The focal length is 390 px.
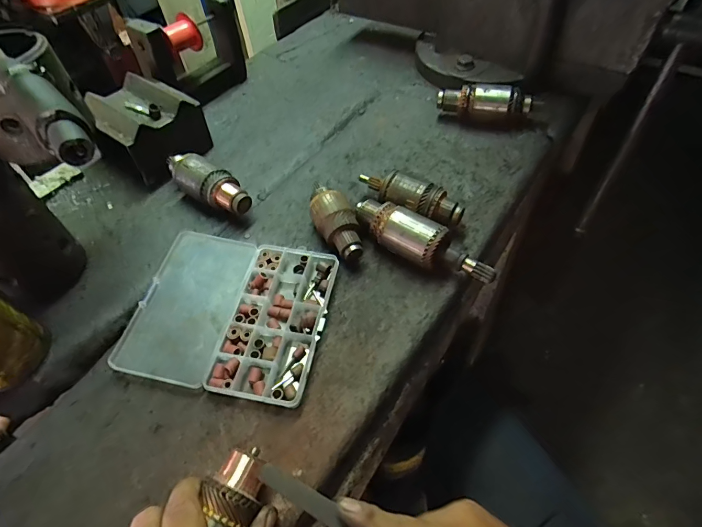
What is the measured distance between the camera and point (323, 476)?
339mm

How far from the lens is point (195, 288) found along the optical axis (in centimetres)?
44.5

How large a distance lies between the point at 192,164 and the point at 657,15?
0.623 meters

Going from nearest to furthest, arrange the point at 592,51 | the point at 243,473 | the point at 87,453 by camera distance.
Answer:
the point at 243,473
the point at 87,453
the point at 592,51

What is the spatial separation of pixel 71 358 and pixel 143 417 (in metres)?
0.114

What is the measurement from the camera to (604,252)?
1258 mm

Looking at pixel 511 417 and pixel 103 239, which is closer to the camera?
pixel 103 239

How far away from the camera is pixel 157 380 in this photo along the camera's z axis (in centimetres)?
39.2

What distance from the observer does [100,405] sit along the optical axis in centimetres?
38.1

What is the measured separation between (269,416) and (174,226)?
0.280 metres

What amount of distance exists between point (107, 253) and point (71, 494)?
0.264 meters

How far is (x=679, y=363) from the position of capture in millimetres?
1258

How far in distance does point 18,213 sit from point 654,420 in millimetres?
1682

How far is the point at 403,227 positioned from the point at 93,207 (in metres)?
0.421

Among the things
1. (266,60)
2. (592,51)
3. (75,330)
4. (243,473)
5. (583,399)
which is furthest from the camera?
(583,399)

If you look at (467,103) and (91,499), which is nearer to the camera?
(91,499)

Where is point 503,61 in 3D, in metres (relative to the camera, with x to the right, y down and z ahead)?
(0.248, -0.327, 0.637)

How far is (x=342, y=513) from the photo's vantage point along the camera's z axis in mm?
288

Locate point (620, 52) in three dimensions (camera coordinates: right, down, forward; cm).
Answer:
(37.7, -29.5, 55.1)

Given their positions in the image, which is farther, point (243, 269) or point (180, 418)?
point (243, 269)

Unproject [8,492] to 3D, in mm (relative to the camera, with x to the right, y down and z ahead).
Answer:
(-295, 196, 338)

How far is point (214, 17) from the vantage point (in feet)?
2.050

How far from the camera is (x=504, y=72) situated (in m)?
0.632
